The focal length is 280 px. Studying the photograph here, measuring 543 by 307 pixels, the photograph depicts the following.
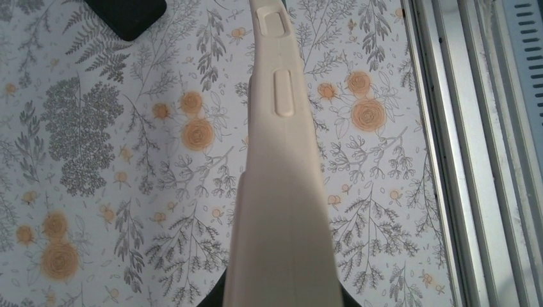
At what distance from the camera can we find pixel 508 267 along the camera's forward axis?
29.2 cm

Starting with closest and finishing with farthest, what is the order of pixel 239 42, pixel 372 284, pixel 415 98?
pixel 372 284 → pixel 415 98 → pixel 239 42

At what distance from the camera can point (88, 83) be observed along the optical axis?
1.149 ft

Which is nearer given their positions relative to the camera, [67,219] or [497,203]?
[497,203]

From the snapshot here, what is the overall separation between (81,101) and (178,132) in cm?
13.6

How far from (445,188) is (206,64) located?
0.317 m

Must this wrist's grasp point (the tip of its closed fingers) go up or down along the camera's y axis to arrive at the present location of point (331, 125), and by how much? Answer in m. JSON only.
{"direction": "up", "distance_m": 0.067}

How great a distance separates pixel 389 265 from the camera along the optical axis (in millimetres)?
302

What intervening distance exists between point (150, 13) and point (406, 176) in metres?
0.369

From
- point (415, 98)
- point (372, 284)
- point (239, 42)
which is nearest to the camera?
point (372, 284)

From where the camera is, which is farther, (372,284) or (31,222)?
(31,222)

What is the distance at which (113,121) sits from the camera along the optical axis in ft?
1.121

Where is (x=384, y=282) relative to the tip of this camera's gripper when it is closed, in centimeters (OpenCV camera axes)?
(12.0, 10.7, 20.5)

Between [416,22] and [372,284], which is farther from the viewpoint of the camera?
[416,22]

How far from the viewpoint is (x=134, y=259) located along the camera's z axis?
31.9 cm

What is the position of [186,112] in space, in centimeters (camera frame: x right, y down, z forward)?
(-10.5, -4.9, 33.7)

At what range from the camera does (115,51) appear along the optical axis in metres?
0.353

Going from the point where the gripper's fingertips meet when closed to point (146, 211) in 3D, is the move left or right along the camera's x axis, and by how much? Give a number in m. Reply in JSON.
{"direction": "left", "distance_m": 0.151}

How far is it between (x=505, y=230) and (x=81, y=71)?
0.537 metres

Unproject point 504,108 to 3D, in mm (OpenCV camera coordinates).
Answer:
(264, -50, 311)

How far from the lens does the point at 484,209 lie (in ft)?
0.987

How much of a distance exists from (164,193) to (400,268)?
0.921 ft

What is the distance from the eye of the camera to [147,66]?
34.8 cm

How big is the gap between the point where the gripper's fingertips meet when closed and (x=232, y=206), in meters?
0.231

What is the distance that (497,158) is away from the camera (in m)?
0.307

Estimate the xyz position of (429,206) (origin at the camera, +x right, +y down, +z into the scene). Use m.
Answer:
(0.176, 0.061, 0.307)

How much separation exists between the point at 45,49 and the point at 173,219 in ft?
0.931
